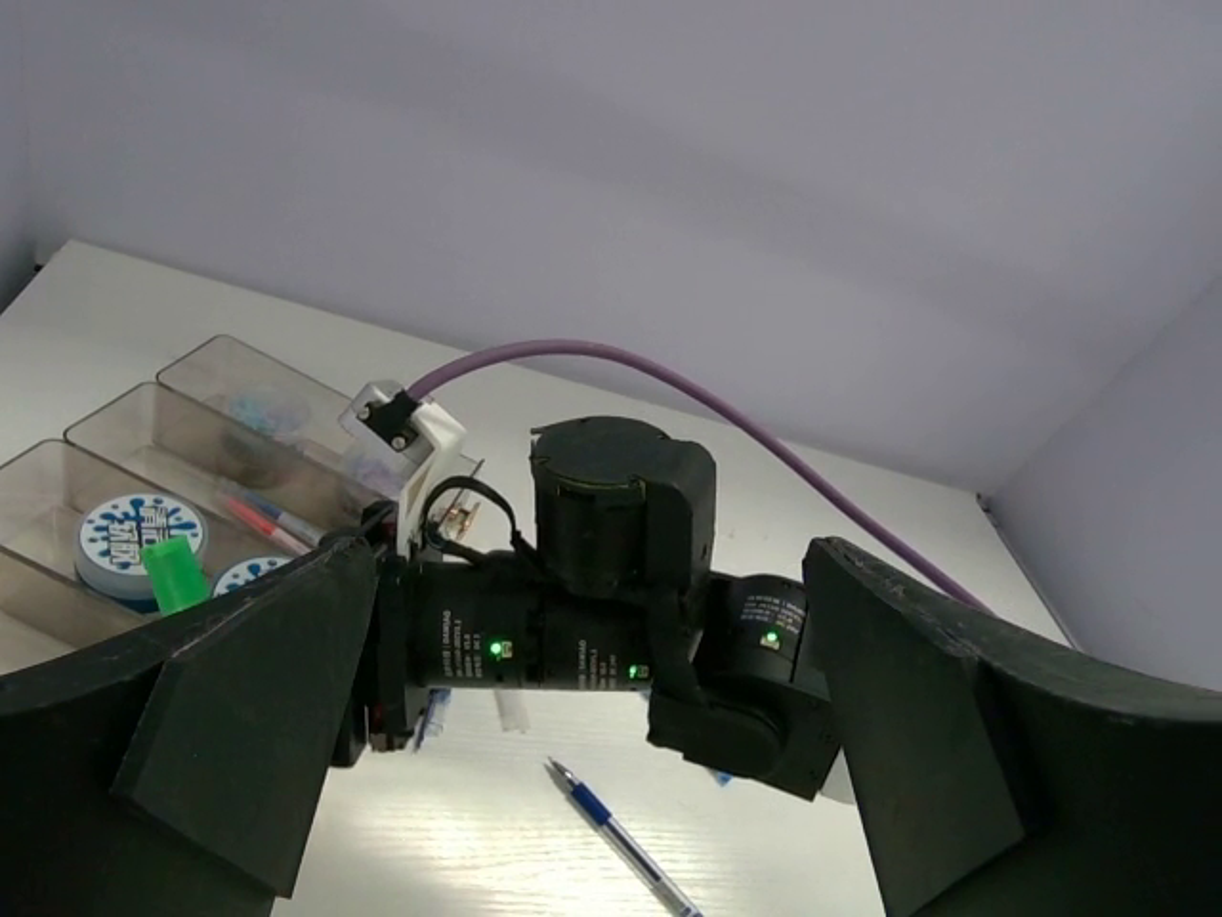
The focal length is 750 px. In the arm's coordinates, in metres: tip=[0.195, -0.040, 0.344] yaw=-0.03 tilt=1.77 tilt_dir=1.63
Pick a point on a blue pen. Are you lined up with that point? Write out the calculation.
Blue pen: pixel (583, 797)
Spot straight below the gripper: below the picture
Error right in the picture ≈ 0.125 m
Error up in the picture ≈ 0.135 m
Picture right, in the arm's axes = (cos(yaw), sin(yaw)) = (cos(-0.03), sin(-0.03)) = (1.000, -0.030)
Picture up, in the arm's axes = (-sin(yaw), cos(yaw)) = (0.030, 1.000)
Move = error right × picture right + error up × picture up = 0.125 × (1.000, -0.030) + 0.135 × (0.030, 1.000) = (0.129, 0.131) m
Target = tip + move = (0.195, -0.040) + (0.129, 0.131) = (0.324, 0.091) m
Distance to move = √(0.129² + 0.131²) = 0.184 m
Lined up (within 0.02 m)? 0.184 ≥ 0.02, so no
